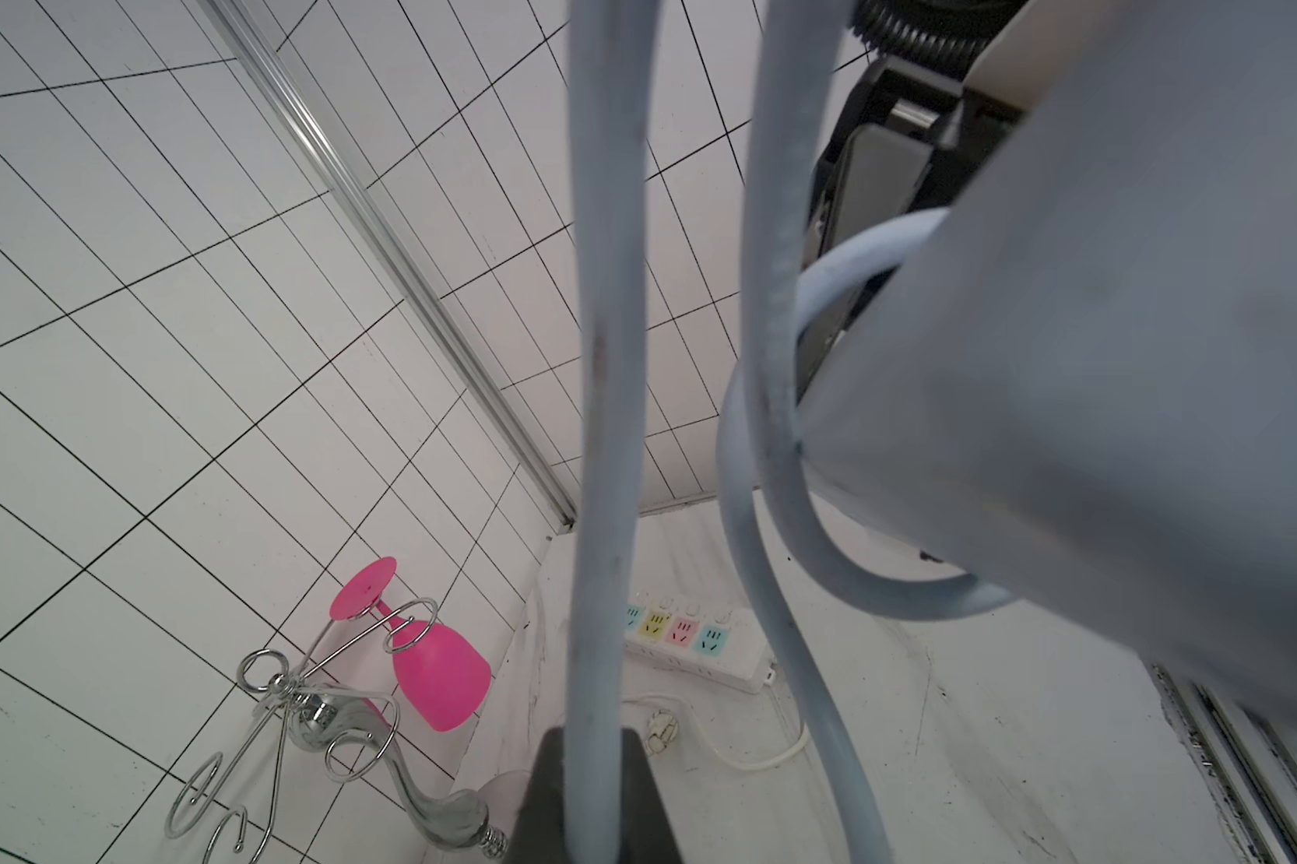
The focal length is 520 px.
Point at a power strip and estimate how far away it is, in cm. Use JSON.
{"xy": [691, 634], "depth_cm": 59.8}
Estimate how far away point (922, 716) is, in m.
0.46
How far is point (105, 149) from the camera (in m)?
0.50
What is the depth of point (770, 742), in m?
0.51
